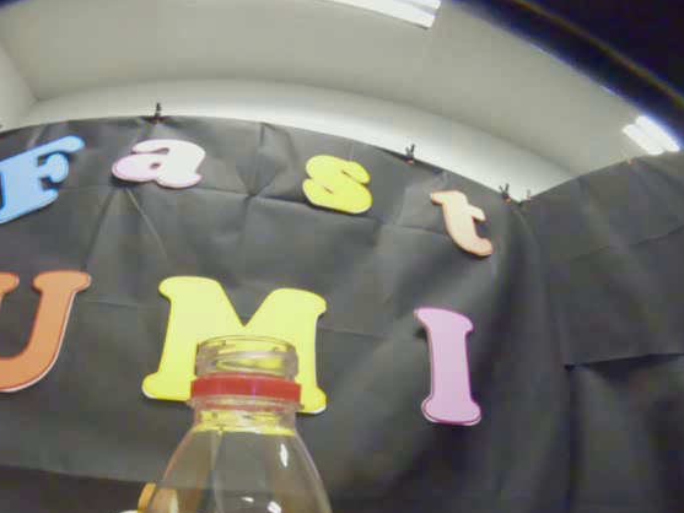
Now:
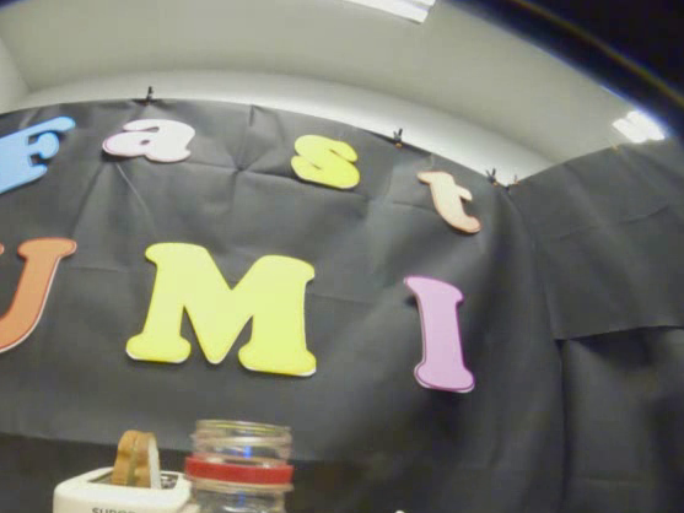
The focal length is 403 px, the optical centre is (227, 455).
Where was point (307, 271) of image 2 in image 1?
[319, 305]
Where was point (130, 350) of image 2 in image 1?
[147, 389]
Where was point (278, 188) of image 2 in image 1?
[289, 214]
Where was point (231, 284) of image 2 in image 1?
[244, 319]
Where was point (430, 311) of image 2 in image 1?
[439, 343]
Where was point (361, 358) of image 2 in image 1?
[371, 394]
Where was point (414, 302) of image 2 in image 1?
[424, 334]
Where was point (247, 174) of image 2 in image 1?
[258, 200]
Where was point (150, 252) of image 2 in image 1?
[164, 286]
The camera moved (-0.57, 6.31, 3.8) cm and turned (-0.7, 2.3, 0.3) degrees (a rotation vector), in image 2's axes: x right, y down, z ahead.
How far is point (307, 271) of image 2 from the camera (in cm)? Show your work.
Match in image 1: (319, 305)
Lens distortion: too large to triangulate
Depth ≈ 72.4 cm
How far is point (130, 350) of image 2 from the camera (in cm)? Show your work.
Match in image 1: (147, 389)
Lens distortion: too large to triangulate
Depth ≈ 65.8 cm
